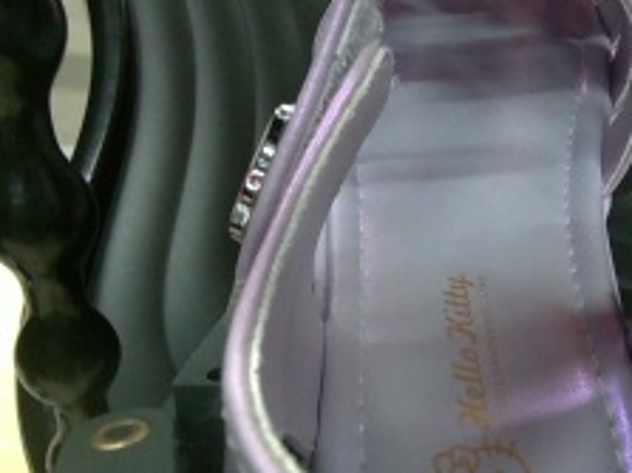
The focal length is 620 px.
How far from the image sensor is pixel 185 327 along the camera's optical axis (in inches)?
6.58

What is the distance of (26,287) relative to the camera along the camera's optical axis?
99 mm

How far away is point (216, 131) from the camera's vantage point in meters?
0.207

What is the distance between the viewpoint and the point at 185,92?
21.4 cm

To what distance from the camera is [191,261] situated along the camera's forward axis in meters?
0.178

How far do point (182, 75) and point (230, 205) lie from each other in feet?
0.178

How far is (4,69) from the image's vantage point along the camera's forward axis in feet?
0.292

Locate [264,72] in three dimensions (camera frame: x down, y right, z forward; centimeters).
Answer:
(-5.6, -1.6, 22.2)

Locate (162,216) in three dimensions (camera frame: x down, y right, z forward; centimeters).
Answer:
(-0.5, -4.2, 18.5)

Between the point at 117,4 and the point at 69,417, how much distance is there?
0.159m

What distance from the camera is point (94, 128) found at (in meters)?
0.189

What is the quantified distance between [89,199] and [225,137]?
11.3 centimetres

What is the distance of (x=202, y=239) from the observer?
183mm

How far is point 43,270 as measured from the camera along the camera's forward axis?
95 mm

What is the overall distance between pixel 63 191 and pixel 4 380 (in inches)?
9.49

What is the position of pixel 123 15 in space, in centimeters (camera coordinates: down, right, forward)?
(-7.1, -6.1, 21.7)

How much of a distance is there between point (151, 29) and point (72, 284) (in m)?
0.143
